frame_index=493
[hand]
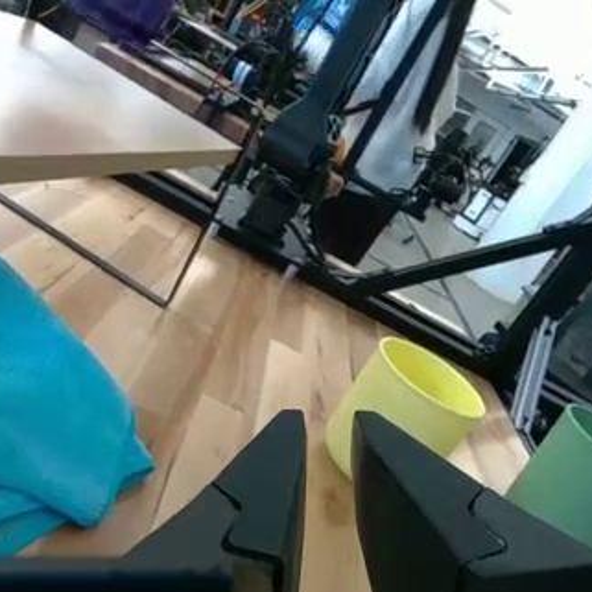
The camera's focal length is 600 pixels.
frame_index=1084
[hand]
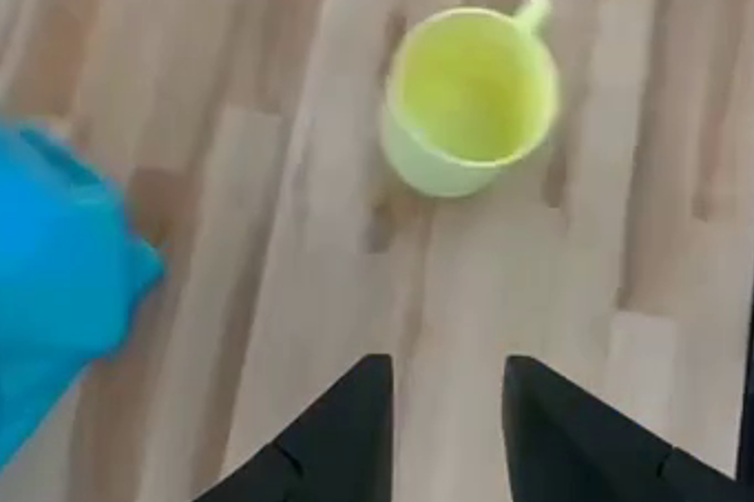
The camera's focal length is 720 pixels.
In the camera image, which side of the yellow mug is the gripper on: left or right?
left
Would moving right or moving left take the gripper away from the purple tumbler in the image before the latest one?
right
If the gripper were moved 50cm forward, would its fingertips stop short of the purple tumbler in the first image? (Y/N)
N
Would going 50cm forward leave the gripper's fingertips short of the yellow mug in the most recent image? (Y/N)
N
